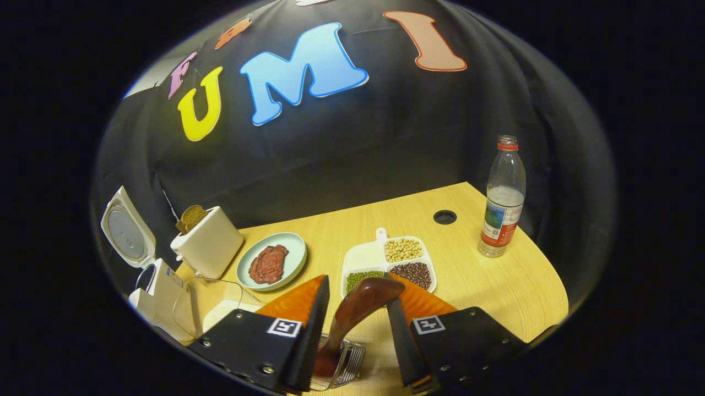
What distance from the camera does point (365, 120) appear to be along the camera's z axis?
0.361m

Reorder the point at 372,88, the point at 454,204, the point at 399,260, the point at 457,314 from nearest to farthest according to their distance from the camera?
the point at 457,314 < the point at 399,260 < the point at 372,88 < the point at 454,204

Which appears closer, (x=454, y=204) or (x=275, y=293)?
(x=275, y=293)

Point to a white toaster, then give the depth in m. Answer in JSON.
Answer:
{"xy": [209, 247], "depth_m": 0.352}

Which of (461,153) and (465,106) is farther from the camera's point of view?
(461,153)

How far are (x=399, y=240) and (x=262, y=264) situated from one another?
0.311 m

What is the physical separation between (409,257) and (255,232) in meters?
0.515

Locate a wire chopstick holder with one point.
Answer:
[347, 357]

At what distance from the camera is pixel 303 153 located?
420 mm

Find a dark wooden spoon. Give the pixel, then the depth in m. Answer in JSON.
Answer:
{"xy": [358, 308], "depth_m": 0.097}

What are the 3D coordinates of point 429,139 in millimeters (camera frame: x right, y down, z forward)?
(179, -166, 367)

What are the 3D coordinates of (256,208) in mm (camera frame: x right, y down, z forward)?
(-327, 28, 537)

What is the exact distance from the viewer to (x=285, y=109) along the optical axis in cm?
36.3

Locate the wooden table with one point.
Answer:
(495, 286)

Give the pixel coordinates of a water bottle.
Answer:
[502, 198]

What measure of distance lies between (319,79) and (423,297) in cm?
47.0

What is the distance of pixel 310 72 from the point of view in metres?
0.304

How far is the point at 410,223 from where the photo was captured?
0.363 meters

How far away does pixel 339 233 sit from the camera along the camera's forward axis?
0.411m

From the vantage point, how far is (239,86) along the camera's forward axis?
325mm

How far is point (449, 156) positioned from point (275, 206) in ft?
1.731

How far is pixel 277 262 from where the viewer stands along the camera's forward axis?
14.11 inches

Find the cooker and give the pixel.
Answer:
(160, 291)
